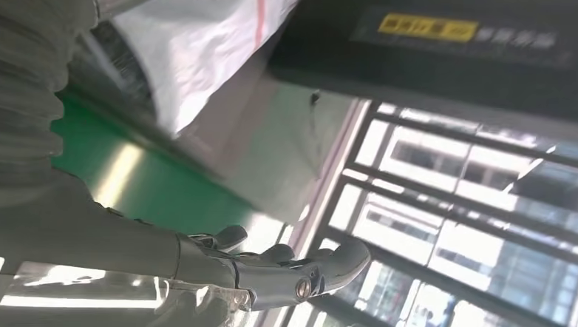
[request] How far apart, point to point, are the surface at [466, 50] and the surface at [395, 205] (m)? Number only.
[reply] 2.305
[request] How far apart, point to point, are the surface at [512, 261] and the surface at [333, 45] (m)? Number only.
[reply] 2.366
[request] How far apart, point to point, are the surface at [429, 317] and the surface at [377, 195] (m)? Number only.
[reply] 0.903
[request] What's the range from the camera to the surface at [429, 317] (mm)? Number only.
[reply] 2097
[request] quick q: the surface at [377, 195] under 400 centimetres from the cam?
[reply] Yes.
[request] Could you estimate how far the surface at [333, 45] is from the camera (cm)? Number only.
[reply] 32.5
